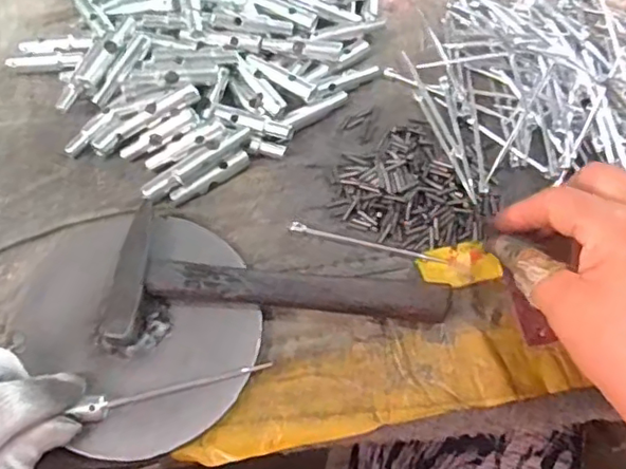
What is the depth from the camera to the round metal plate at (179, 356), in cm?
31.8
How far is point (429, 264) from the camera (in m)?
0.34
